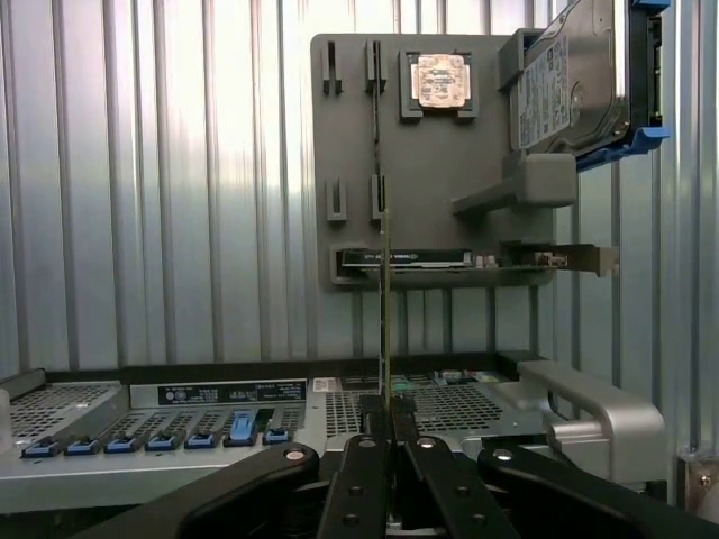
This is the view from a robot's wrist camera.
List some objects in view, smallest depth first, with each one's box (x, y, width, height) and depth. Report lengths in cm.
hard drive: [510, 0, 152, 157], 26.3 cm
cpu processor: [412, 54, 59, 55], 36.2 cm
grey plastic holder board: [311, 35, 242, 255], 37.6 cm

